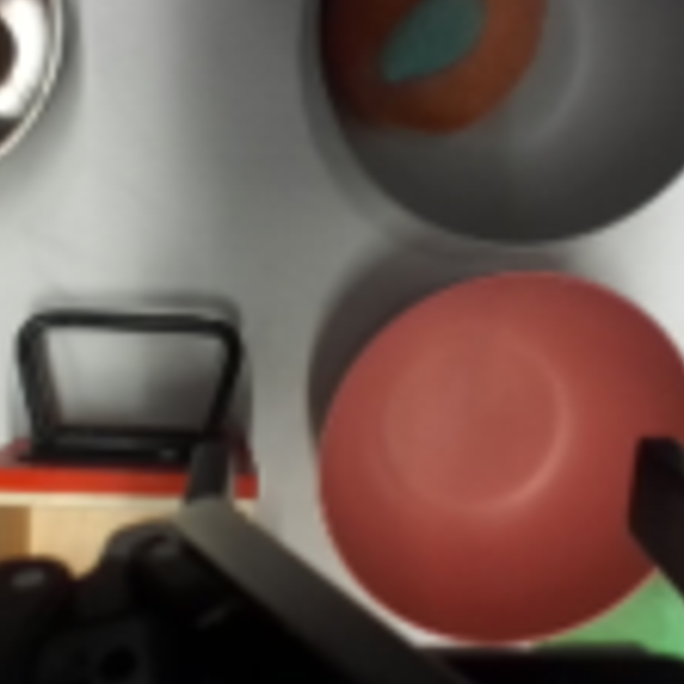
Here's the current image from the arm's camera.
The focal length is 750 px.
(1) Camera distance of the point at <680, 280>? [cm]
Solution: 40.0 centimeters
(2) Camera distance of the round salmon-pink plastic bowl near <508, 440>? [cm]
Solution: 40.1 centimeters
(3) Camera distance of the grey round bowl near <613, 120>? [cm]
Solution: 35.5 centimeters
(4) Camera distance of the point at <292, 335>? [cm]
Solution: 37.6 centimeters
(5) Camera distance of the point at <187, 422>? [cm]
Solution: 37.8 centimeters
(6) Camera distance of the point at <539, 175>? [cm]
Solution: 36.2 centimeters
